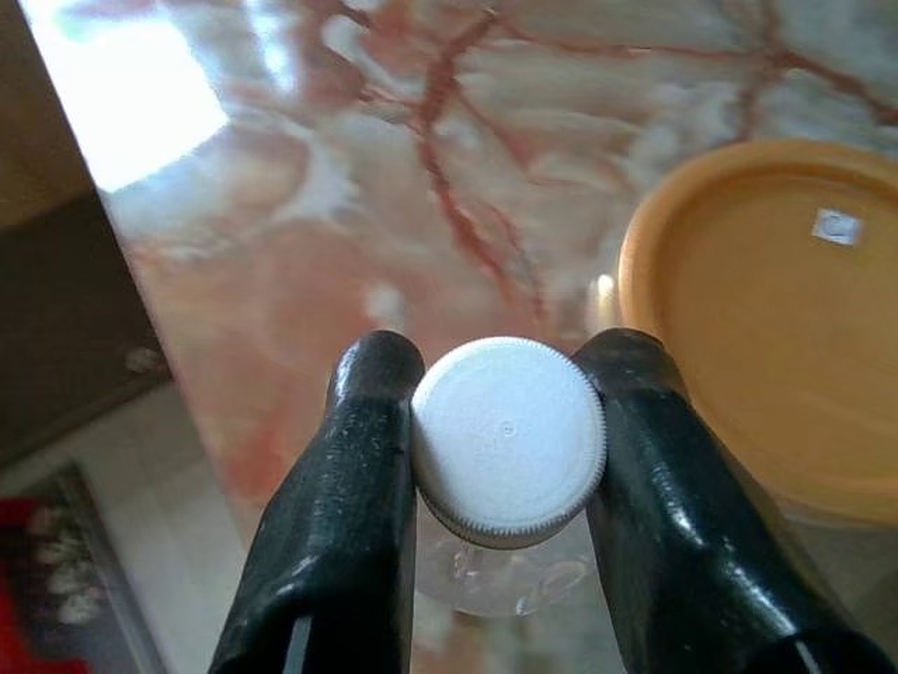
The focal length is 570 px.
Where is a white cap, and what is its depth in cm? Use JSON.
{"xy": [507, 413], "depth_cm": 8.1}
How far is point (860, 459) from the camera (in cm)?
15.7
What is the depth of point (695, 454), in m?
0.066
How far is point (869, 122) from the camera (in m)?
0.275
